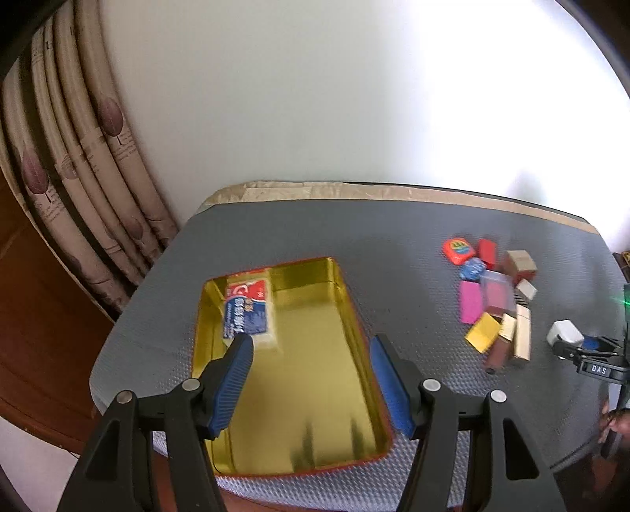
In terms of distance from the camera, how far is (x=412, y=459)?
189mm

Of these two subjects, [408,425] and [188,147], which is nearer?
[408,425]

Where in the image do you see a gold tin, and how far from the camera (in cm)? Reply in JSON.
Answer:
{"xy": [315, 394], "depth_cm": 25.3}

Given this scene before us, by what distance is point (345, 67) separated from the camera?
0.342 meters

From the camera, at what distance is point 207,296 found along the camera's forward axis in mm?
308

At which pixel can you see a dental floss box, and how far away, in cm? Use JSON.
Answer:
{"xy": [249, 310], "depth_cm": 28.6}

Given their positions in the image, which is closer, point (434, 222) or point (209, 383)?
point (209, 383)

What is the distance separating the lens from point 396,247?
0.399 meters

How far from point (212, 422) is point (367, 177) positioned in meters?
0.568

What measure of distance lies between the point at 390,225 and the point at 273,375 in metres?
0.330

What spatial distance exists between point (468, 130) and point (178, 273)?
2.175 feet

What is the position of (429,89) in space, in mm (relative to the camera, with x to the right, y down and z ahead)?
(226, -345, 331)

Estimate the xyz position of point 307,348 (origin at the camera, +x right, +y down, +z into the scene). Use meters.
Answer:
(-0.005, 0.098, 0.292)

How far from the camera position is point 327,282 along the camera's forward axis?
0.343m

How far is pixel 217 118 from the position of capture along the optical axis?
0.480 m

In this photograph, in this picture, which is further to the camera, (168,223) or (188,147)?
(168,223)

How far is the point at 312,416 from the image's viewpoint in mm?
238

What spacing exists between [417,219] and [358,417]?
371 millimetres

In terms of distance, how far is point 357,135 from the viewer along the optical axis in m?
0.459
